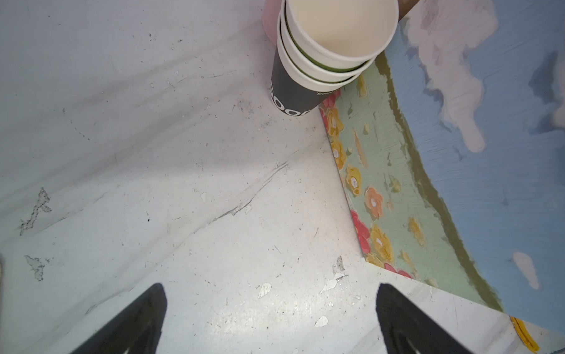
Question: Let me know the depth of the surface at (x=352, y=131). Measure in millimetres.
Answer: 251 mm.

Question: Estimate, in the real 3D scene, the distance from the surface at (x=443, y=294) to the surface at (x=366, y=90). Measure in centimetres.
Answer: 30.2 cm.

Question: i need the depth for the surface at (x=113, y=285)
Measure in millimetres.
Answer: 223 mm.

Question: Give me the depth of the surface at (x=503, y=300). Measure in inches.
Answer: 5.2 in.

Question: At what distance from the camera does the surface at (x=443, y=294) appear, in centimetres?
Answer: 31.8 cm.

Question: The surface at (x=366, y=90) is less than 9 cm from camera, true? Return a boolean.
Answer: False

